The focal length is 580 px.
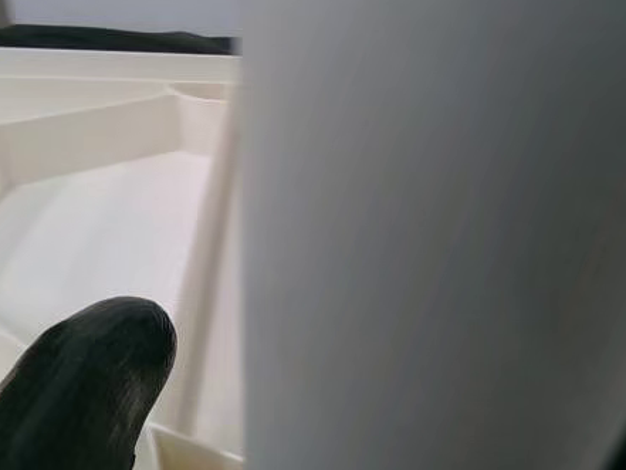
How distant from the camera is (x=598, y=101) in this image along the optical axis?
5.6cm

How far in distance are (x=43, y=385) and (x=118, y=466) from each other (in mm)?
14

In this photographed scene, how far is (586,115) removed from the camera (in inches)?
2.20

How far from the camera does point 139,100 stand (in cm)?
27.2

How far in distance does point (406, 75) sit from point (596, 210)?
2.5cm

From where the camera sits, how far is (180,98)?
0.884 feet

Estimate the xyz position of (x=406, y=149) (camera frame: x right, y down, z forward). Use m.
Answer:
(0.010, -0.009, 0.063)

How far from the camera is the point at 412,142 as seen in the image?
0.063 metres

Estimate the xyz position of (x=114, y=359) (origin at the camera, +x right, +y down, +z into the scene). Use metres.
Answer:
(-0.027, 0.017, 0.074)

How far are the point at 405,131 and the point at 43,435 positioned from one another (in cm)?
5.1

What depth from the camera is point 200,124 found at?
0.907ft

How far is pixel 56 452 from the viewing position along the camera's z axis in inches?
2.29

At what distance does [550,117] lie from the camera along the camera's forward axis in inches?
2.19

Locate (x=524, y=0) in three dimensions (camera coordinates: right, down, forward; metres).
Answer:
(0.021, -0.023, 0.058)

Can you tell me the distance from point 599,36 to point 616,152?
1.1 cm

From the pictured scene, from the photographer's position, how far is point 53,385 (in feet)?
0.209
